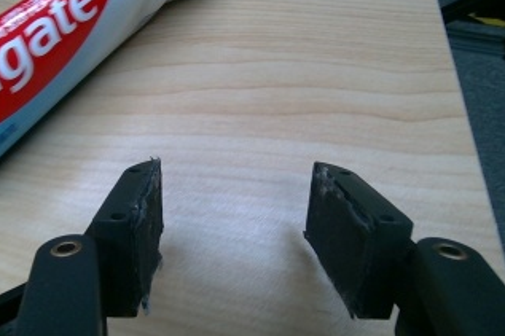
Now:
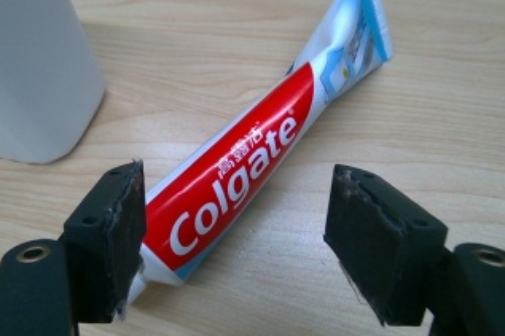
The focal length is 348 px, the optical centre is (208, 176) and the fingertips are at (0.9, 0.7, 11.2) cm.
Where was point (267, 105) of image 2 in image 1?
out of view
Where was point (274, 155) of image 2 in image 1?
[67, 30]
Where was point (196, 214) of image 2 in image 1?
out of view
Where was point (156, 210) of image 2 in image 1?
out of view
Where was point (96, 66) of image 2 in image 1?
out of view
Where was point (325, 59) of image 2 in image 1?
out of view
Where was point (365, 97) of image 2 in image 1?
[218, 4]
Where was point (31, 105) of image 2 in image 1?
out of view
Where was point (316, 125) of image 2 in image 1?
[157, 29]
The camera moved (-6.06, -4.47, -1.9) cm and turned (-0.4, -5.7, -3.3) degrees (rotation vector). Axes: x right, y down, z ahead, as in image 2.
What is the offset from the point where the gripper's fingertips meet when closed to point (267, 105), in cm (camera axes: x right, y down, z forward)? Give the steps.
Same point in image 1: out of view, so can't triangulate
Depth by eye ≈ 14.5 cm
Right of the camera = (x − centre x) × depth ÷ focal length = (267 − 208) × 14.5 ÷ 348 = 2.5 cm
Down from the camera = (y − centre y) × depth ÷ focal length = (105 − 176) × 14.5 ÷ 348 = -3.0 cm
From the fingertips = (right, down, depth) − fingertips = (2.5, -3.0, 14.5) − (0.9, 0.7, 11.2) = (1.6, -3.7, 3.3) cm
Would the fingertips close on that exact spot? no
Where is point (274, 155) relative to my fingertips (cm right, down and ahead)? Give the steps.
Same point in image 1: (67, 30)
Lens distortion: small
Corrected for the turn = (67, 30) rotated by (0.4, 5.7, 3.3) degrees = (114, 25)
Disparity in x = 114 − 274 = -160 px
Pixels from centre = 114 − 208 = -94 px
Depth = (focal length × move right − pixels from centre × move ahead) ÷ disparity = (348 × (-6.06) − (-94) × (-1.9)) ÷ (-160) = (-2108.88 − 178.6) ÷ (-160) = -2287.48 ÷ (-160) = 14.3 cm
Right of the camera = (x − centre x) × depth ÷ focal length = (274 − 208) × 14.3 ÷ 348 = 2.7 cm
Down from the camera = (y − centre y) × depth ÷ focal length = (155 − 176) × 14.3 ÷ 348 = -0.9 cm
From the fingertips = (right, down, depth) − fingertips = (2.7, -0.9, 14.3) − (0.9, 0.7, 11.2) = (1.8, -1.6, 3.1) cm
Would the fingertips close on that exact spot? no
